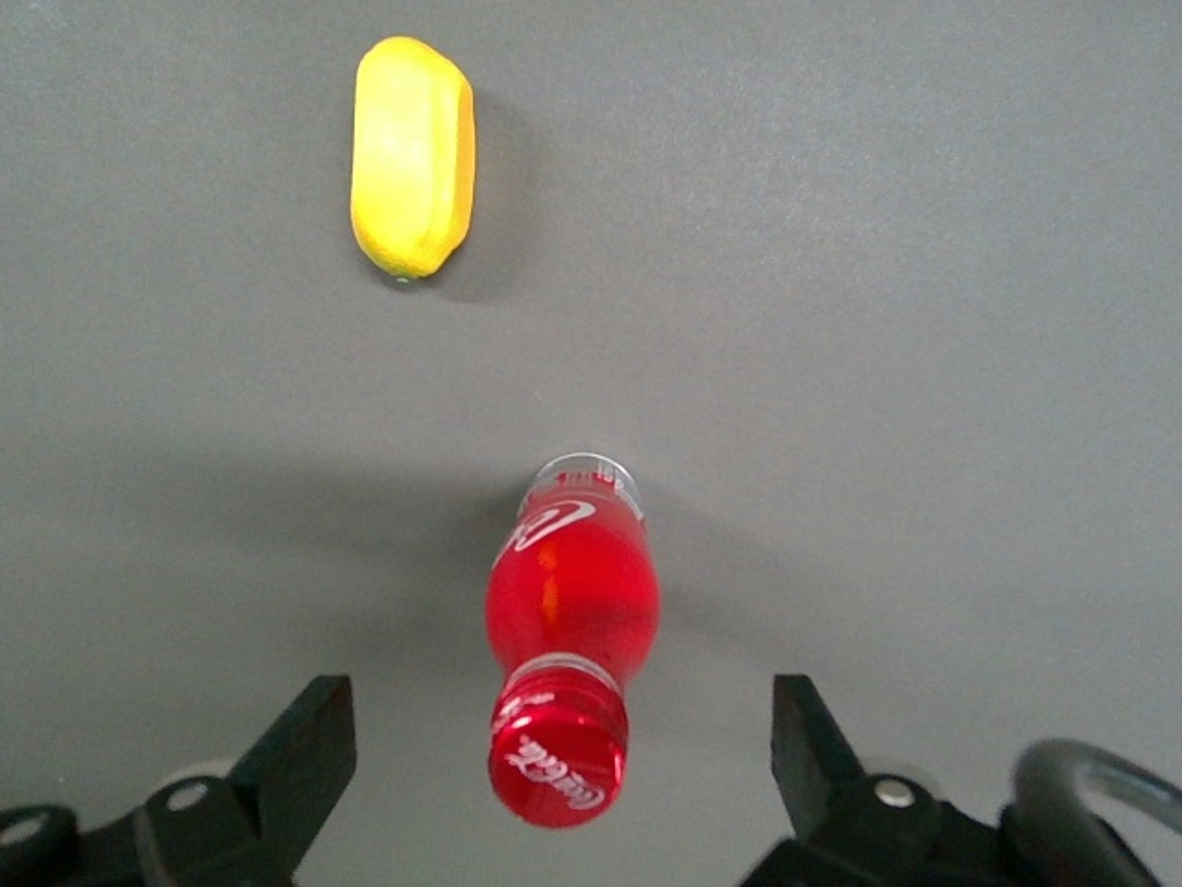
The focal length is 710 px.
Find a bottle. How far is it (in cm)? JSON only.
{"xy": [573, 605], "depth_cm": 17.6}
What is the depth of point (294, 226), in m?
0.290
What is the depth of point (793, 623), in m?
0.324
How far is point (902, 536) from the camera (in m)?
0.318
